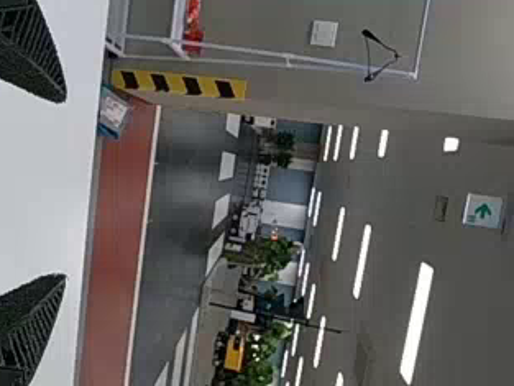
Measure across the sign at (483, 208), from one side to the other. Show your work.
Real size ≈ 21.2 cm
Edge pixels: (481, 225), (485, 196)
Apparent size = sqrt((485 - 481)^2 + (225 - 196)^2) = 29 px
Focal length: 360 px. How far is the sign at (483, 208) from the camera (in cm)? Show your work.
Depth = focal length * real size / apparent size = 360 * 21.2 / 29 = 263.2 cm
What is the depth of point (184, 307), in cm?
532.3
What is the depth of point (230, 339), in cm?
908.7
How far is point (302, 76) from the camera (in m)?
1.840
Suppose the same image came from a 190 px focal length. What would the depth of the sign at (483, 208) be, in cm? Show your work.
Depth = focal length * real size / apparent size = 190 * 21.2 / 29 = 138.9 cm
